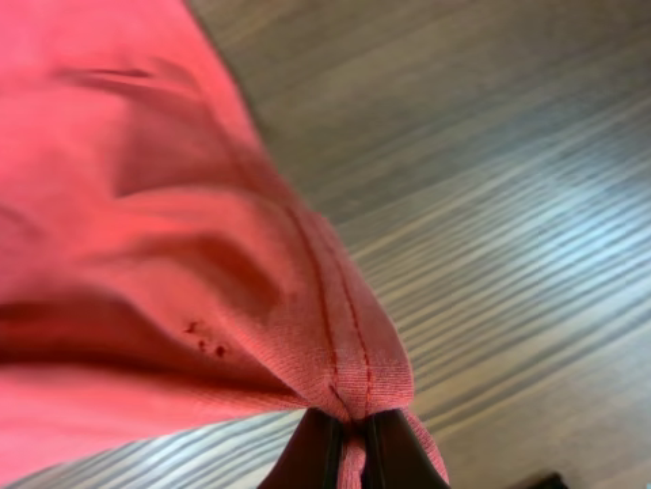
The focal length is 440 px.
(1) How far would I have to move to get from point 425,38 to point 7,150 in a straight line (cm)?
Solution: 20.2 cm.
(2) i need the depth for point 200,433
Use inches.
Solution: 10.9 in.
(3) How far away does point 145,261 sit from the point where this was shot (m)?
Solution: 0.227 m.
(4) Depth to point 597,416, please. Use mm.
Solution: 294 mm.
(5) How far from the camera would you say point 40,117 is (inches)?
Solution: 8.2 in.
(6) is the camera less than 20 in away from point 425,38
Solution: Yep.
